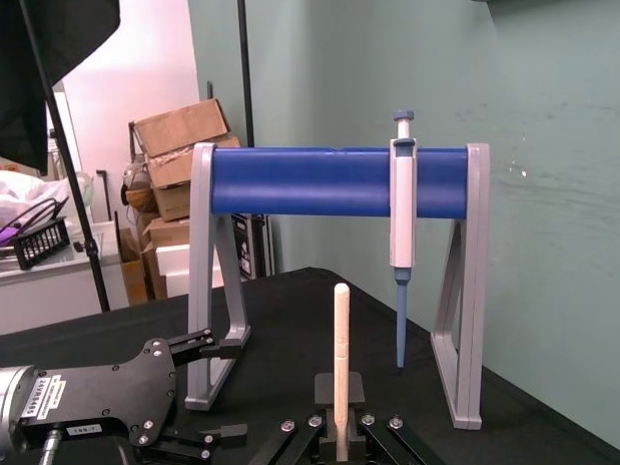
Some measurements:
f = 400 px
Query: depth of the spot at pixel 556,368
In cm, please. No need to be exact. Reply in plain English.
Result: The spot at pixel 556,368 sits about 69cm away.
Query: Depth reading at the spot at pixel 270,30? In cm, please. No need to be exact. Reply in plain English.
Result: It's 143cm away.
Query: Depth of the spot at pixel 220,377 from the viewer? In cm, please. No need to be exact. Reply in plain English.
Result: Approximately 45cm.
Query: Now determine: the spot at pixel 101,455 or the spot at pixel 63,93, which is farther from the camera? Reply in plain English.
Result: It would be the spot at pixel 63,93.
